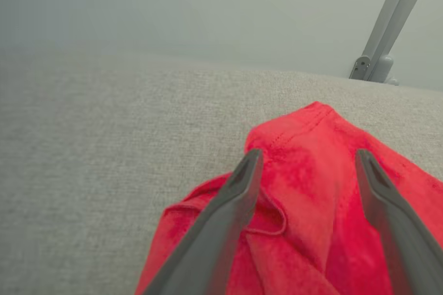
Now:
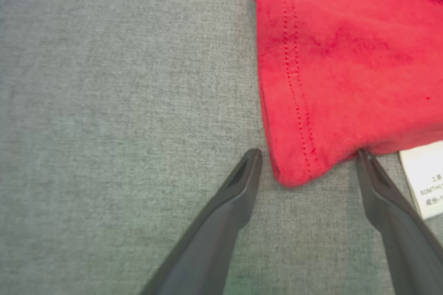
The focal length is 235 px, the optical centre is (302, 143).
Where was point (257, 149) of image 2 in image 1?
moved
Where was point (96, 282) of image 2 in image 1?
out of view
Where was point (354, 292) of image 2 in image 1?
out of view
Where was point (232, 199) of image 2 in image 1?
on the gripper
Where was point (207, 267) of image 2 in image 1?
on the gripper
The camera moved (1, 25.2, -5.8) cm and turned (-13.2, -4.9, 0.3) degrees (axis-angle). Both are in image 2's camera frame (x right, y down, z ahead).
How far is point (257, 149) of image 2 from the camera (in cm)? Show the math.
In image 1: it moved, so can't triangulate
Depth by eye: about 9.7 cm
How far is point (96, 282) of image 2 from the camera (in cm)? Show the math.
In image 1: out of view, so can't triangulate
Depth by eye: about 7.9 cm
